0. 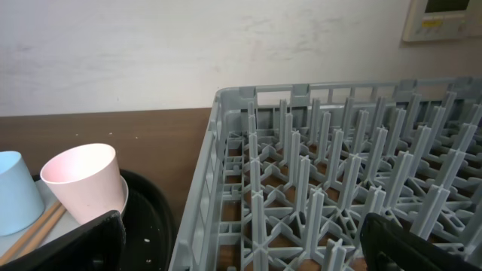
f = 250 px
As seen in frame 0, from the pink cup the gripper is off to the right.
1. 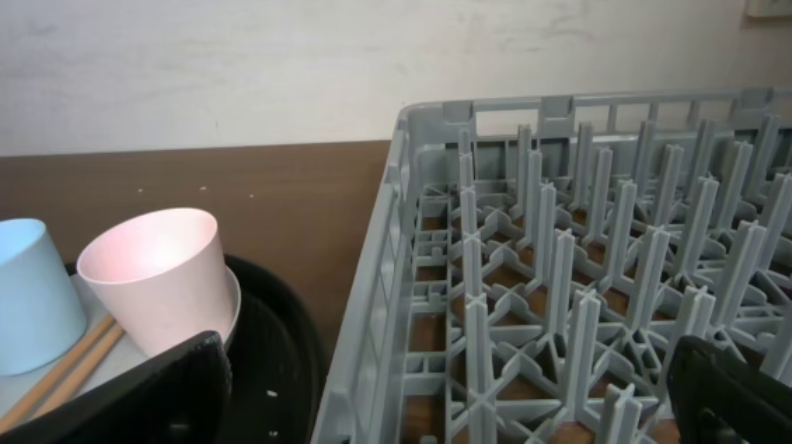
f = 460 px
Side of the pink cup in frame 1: left.
